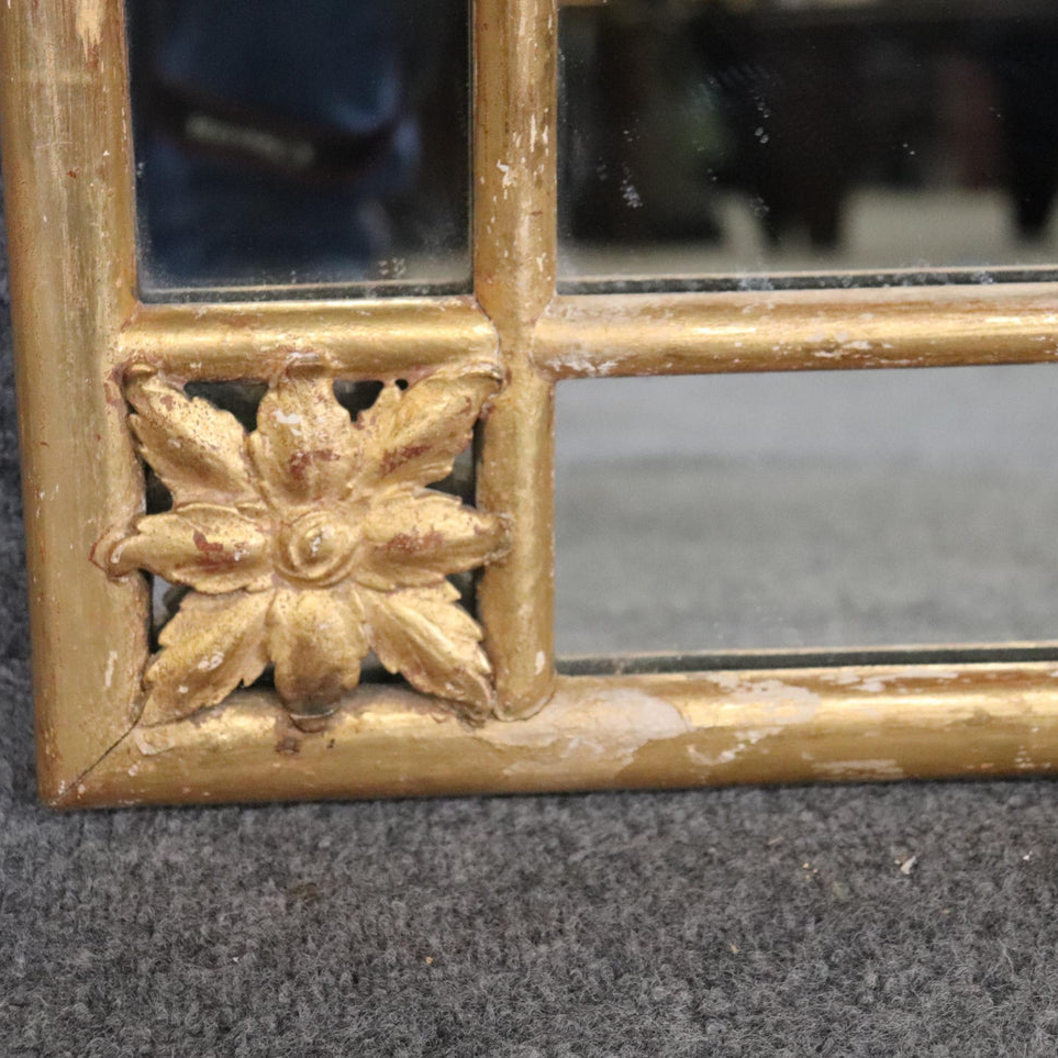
<question>Does the carved wooden rosette located at <310, 542> fit in 5.4 centimeters of space side to side?
Options: Yes | No</question>
<answer>No</answer>
<question>Determine the physical width of the carved leaf petal located at <197, 548>.</question>
<answer>2.2 centimeters</answer>
<question>what length is the carved leaf petal located at <197, 548>
Options: 26.3 centimeters | 7.5 centimeters | 4.0 centimeters | 14.1 centimeters</question>
<answer>4.0 centimeters</answer>
